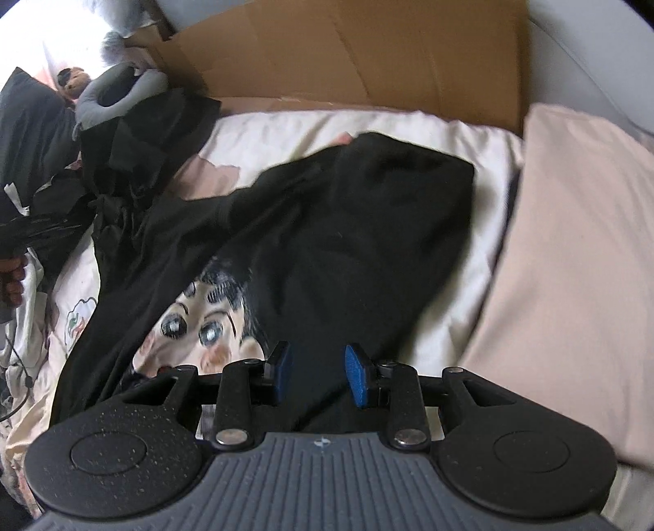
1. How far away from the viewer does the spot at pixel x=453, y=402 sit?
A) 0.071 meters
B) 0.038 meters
A) 0.071 meters
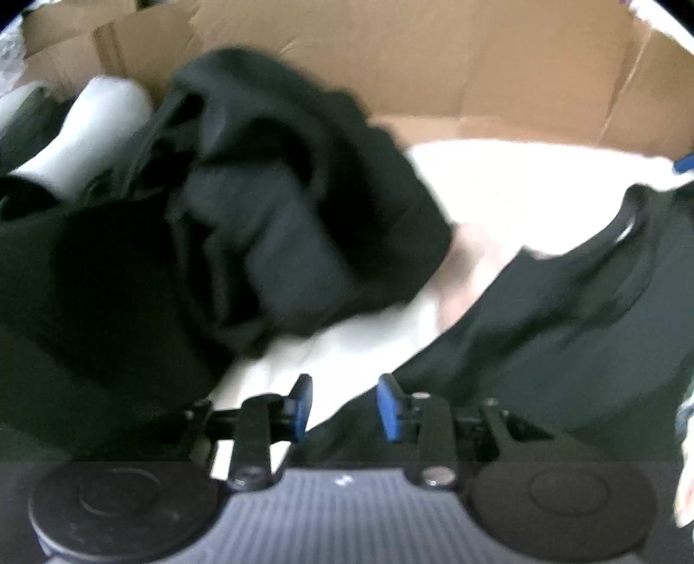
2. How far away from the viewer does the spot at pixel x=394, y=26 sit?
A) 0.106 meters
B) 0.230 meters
B) 0.230 meters
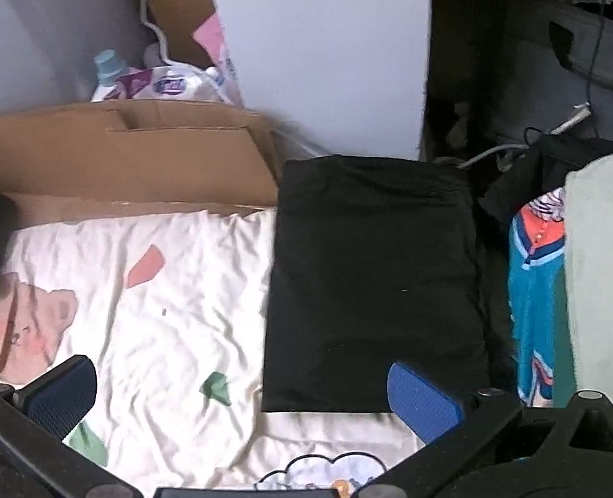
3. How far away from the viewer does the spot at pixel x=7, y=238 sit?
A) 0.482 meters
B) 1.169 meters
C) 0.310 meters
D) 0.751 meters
D) 0.751 meters
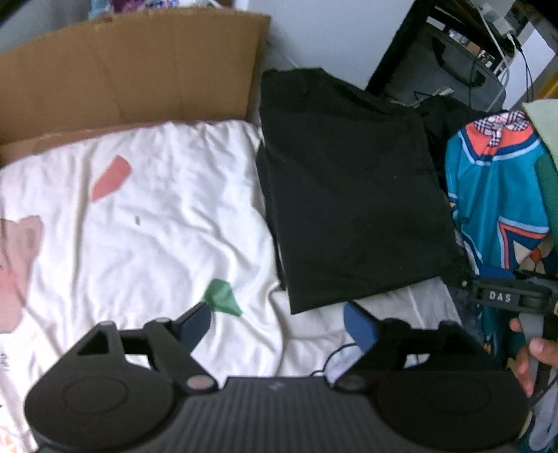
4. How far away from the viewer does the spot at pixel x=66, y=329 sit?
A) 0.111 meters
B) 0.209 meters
B) 0.209 meters
